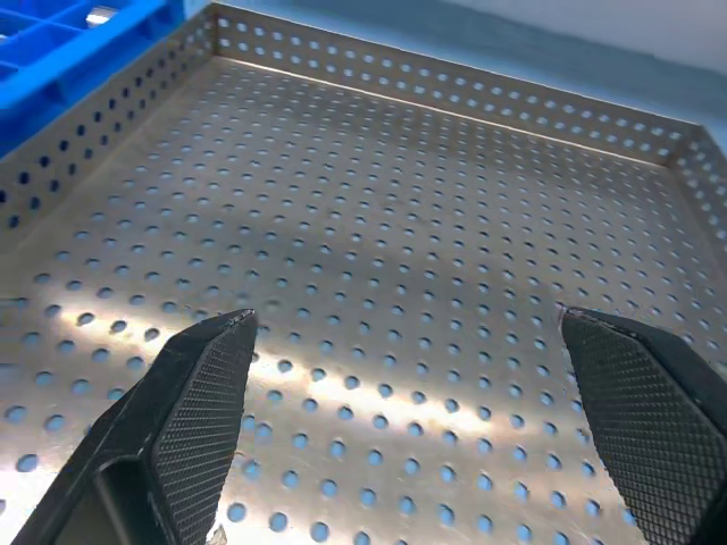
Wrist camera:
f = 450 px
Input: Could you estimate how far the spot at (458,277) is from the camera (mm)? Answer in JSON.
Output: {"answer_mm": 275}
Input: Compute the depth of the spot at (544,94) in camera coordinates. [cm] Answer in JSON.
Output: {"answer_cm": 39.0}
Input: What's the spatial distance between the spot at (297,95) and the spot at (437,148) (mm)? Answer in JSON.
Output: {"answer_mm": 125}
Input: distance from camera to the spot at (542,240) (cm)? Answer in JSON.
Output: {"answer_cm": 31.6}
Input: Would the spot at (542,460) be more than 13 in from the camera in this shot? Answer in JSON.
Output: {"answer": false}
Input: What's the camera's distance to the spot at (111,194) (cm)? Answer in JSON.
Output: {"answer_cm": 26.5}
